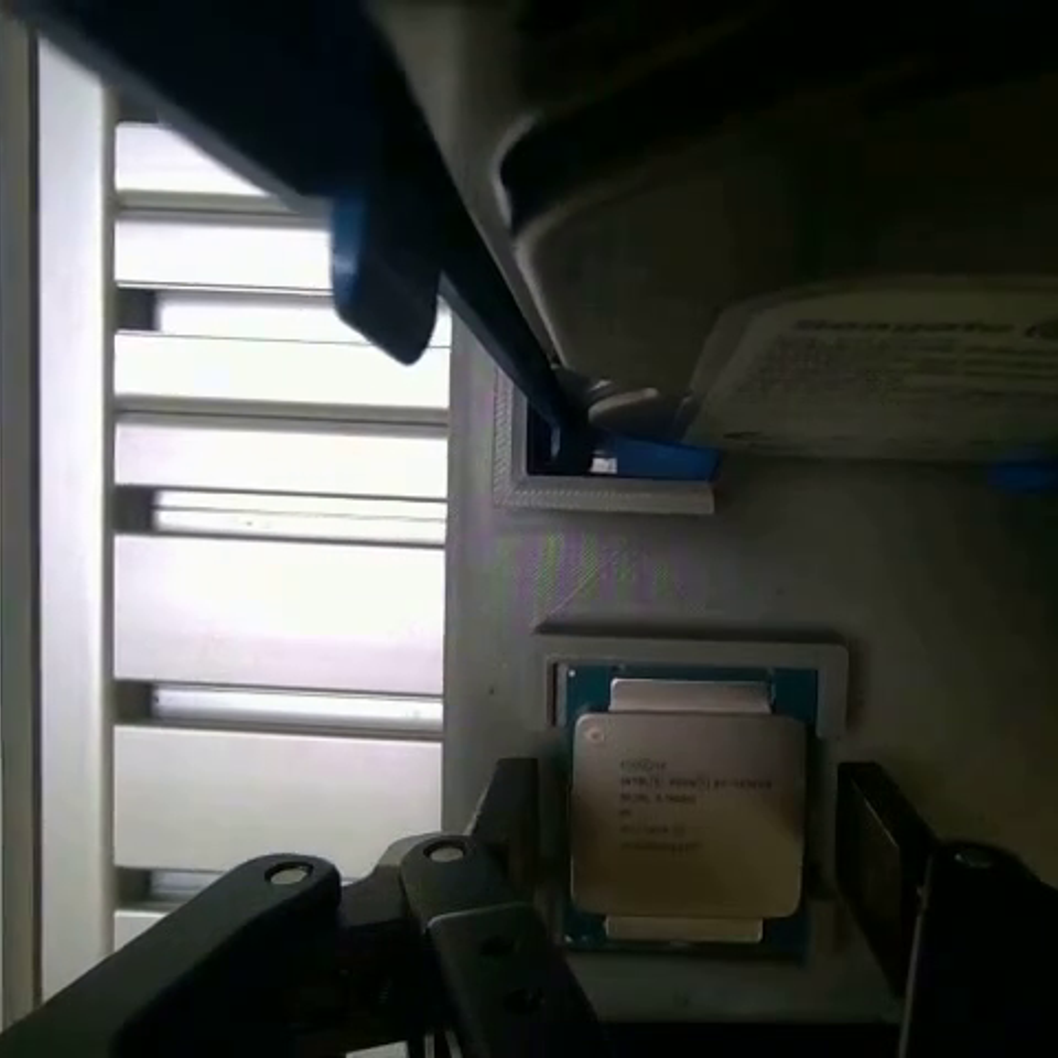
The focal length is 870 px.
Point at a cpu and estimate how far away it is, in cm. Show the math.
Position in the image: (688, 816)
Endpoints: (682, 957), (694, 640)
Apparent size = sqrt((694 - 682)^2 + (957 - 640)^2) = 317 px
Physical size ≈ 6.0 cm
Distance = focal length * physical size / apparent size = 870 * 6.0 / 317 = 16.5 cm
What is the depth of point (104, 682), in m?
0.177
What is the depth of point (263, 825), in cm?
17.8
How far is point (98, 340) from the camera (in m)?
0.172
